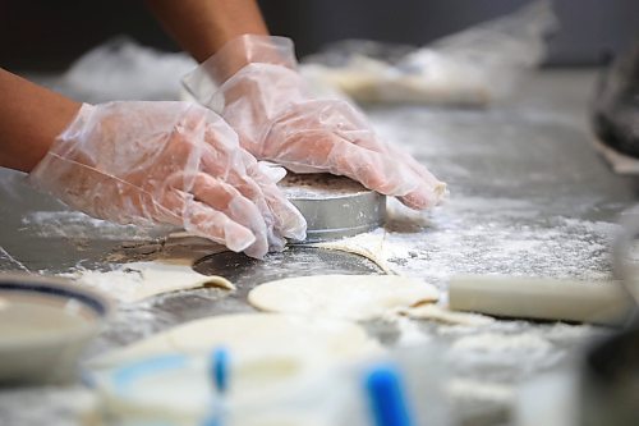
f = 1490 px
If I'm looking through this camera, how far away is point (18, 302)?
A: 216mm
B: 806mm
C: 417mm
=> B
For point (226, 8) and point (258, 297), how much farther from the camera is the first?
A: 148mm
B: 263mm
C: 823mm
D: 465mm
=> B
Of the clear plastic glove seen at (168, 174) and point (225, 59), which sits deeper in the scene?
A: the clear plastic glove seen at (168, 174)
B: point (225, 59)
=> B
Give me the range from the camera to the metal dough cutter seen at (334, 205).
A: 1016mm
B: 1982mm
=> A
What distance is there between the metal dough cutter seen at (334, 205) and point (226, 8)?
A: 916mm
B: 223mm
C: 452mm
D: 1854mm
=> B
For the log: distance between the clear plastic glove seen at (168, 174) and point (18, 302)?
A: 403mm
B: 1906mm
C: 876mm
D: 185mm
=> D
